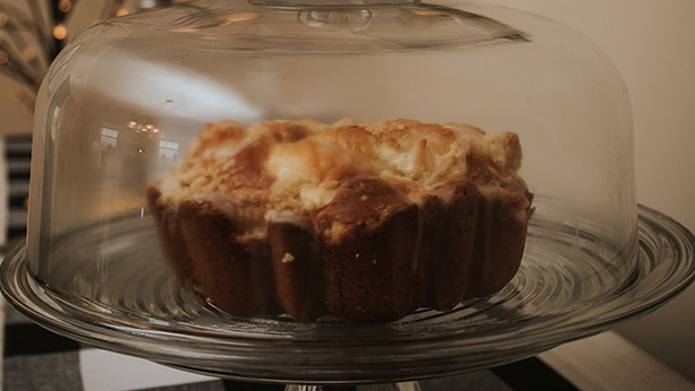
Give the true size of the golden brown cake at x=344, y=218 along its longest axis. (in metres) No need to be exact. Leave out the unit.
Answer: 0.18
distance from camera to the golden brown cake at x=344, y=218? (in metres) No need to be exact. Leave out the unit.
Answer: 0.55
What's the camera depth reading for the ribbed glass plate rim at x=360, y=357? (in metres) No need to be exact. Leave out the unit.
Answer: 0.48
